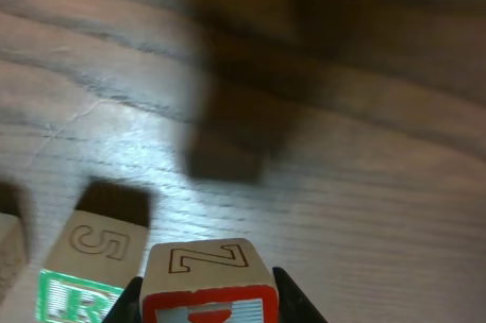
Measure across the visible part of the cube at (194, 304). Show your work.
Physical span: about 3.0 cm
Edges: (140, 304), (277, 304)
Apparent span = 277 - 140 = 137 px
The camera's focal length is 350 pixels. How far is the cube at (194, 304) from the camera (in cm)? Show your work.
Depth = focal length * physical span / apparent span = 350 * 3.0 / 137 = 7.7 cm
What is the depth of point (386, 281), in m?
0.142
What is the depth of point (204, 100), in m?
0.105
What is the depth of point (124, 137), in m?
0.113
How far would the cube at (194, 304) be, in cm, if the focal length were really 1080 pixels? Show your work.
Depth = focal length * physical span / apparent span = 1080 * 3.0 / 137 = 23.6 cm
